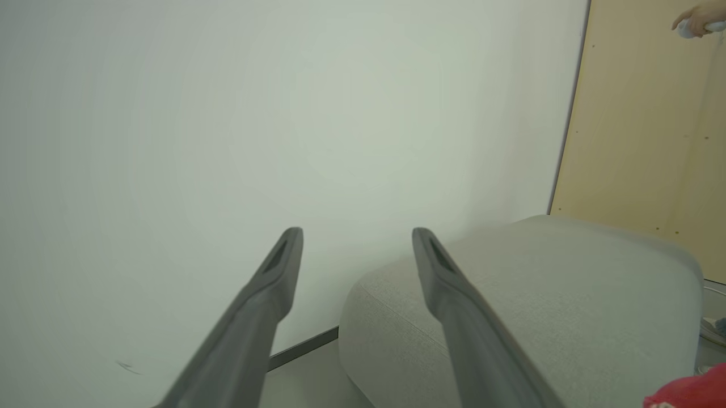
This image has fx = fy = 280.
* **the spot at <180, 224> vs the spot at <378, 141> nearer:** the spot at <180, 224>
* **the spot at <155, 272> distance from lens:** 560 millimetres
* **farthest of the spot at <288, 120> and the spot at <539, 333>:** the spot at <288, 120>
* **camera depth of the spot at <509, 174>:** 1400 millimetres
